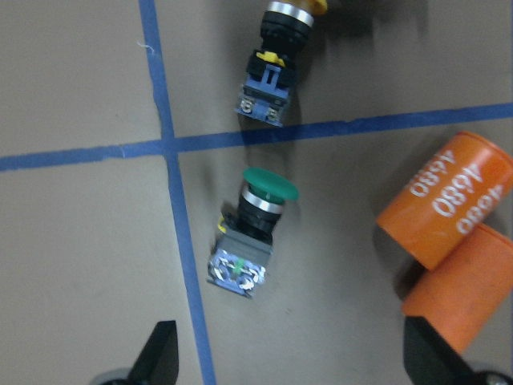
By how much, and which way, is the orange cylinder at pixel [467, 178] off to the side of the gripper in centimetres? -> 11.5 cm to the right
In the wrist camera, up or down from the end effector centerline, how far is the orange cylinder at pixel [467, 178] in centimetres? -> 5.9 cm up
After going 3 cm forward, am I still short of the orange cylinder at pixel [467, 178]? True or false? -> true
